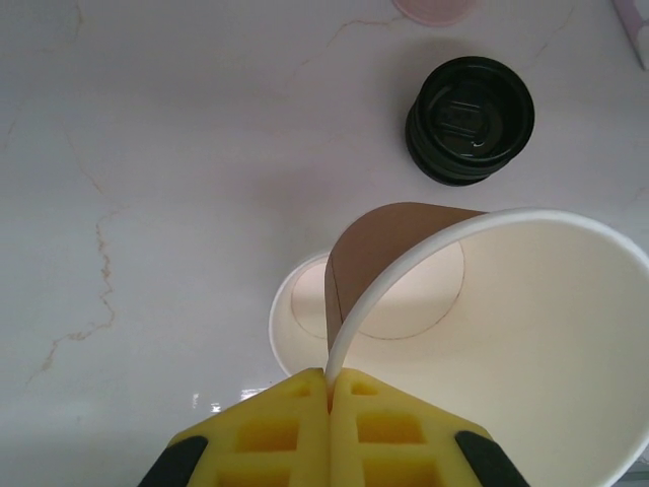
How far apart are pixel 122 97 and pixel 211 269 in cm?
16.1

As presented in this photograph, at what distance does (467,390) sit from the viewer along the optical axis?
0.462 feet

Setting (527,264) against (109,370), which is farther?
(109,370)

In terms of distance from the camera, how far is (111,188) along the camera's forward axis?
329mm

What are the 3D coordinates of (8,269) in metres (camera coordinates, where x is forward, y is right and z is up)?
(0.321, -0.257, -0.021)

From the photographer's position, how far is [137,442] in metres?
0.332

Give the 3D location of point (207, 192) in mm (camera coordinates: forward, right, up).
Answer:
(337, -100, 43)

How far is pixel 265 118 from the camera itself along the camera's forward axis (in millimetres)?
341

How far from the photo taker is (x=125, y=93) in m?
0.329

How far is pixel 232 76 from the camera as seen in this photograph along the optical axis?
338mm

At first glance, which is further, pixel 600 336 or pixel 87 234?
pixel 87 234

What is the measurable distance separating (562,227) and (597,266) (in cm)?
1.6

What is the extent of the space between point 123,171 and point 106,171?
1.3 cm

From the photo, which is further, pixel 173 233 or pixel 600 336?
pixel 173 233

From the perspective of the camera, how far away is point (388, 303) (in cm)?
17.1

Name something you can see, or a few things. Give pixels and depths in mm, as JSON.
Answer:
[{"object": "takeout coffee cup", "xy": [548, 325], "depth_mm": 128}]

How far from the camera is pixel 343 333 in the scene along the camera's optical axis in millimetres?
82

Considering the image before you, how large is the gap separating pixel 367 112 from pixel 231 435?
1.070ft
